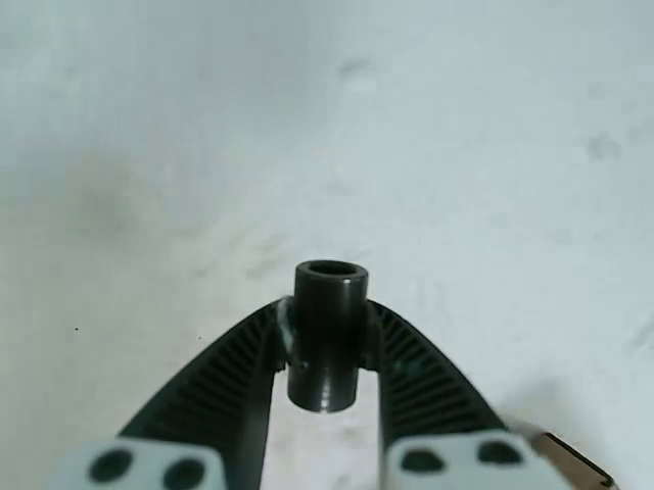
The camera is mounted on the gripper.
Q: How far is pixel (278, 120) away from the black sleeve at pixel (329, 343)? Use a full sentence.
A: The Euclidean distance from pixel (278, 120) to the black sleeve at pixel (329, 343) measures 12.7 centimetres.
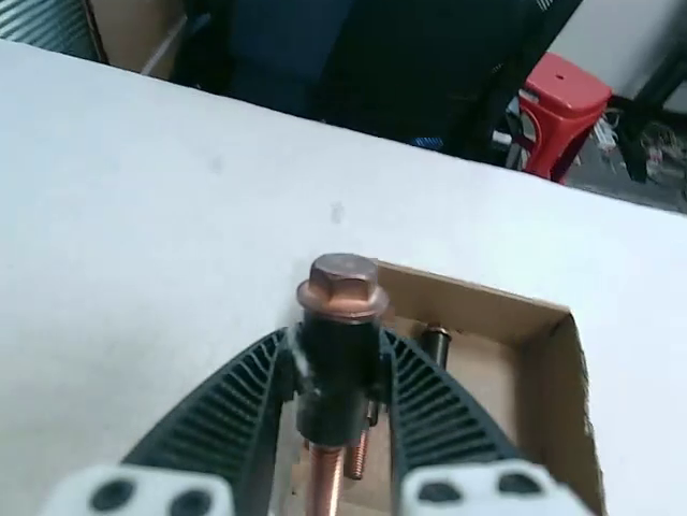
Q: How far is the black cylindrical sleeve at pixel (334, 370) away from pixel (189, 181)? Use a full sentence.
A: The Euclidean distance from the black cylindrical sleeve at pixel (334, 370) to pixel (189, 181) measures 33.3 centimetres.
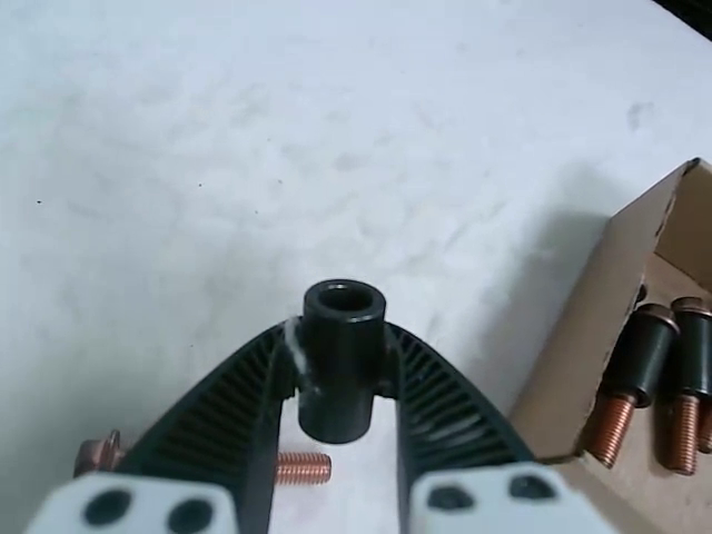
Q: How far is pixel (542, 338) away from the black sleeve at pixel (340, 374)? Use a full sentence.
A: The Euclidean distance from pixel (542, 338) to the black sleeve at pixel (340, 374) measures 13.1 centimetres.
